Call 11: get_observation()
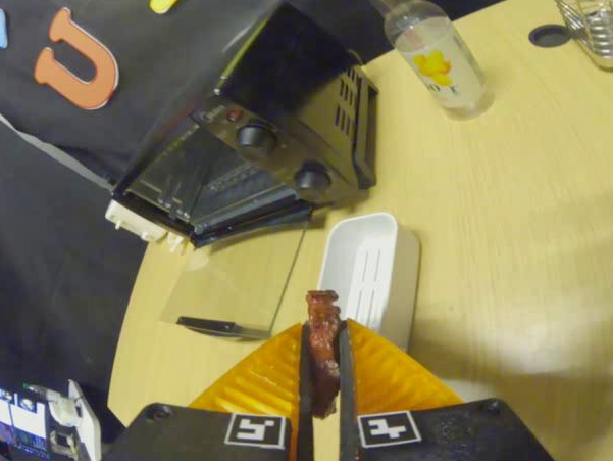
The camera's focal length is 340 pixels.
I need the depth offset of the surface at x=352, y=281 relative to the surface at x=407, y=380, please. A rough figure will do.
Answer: 0.18 meters.
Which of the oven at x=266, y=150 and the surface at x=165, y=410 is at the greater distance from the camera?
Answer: The oven at x=266, y=150.
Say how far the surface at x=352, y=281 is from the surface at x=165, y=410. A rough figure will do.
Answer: 0.22 meters.
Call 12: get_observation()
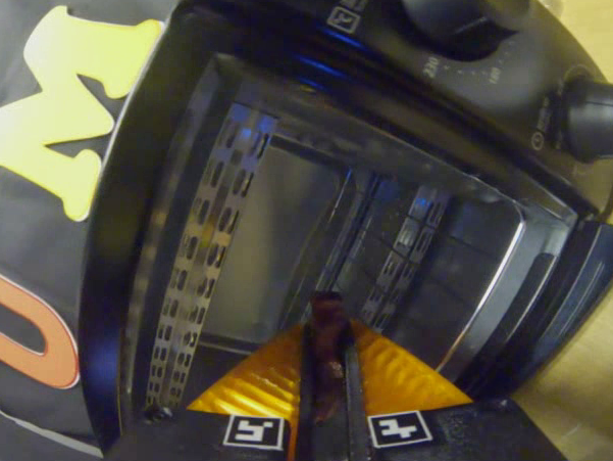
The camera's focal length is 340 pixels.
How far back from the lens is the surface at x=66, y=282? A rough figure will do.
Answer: 0.42 meters.
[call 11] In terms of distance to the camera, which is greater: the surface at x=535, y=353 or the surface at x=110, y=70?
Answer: The surface at x=110, y=70.
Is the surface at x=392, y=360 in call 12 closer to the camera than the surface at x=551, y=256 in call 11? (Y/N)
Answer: Y.
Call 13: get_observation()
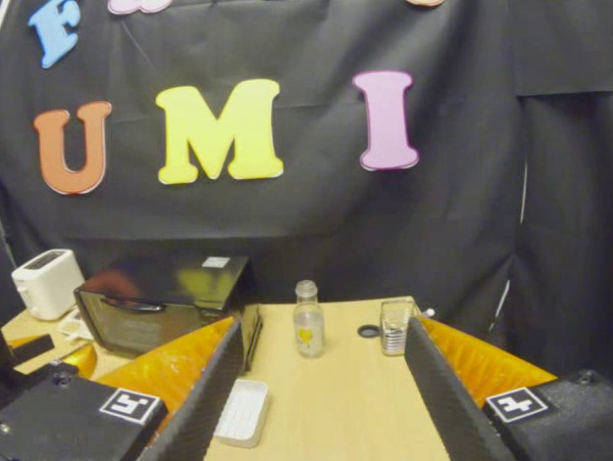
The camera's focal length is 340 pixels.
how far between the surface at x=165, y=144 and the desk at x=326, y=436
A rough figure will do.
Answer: 0.86 meters.
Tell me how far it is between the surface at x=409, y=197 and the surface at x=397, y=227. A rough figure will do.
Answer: 0.10 meters.
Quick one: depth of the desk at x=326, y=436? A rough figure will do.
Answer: 0.42 meters.
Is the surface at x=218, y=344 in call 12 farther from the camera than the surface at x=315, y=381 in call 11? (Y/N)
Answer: Y.
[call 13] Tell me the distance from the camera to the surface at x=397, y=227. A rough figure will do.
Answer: 0.88 meters.
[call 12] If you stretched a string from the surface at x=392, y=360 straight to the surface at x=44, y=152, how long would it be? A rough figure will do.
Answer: 0.55 meters.
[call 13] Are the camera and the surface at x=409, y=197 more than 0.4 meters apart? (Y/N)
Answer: Y.
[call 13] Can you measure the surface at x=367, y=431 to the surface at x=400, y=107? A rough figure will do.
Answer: 0.82 meters.
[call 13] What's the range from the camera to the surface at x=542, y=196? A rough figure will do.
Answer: 0.74 meters.
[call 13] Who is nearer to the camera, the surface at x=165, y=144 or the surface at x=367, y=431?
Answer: The surface at x=367, y=431.
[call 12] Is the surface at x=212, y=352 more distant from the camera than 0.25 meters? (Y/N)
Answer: Y.
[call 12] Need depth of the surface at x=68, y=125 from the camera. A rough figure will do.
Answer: 0.37 meters.
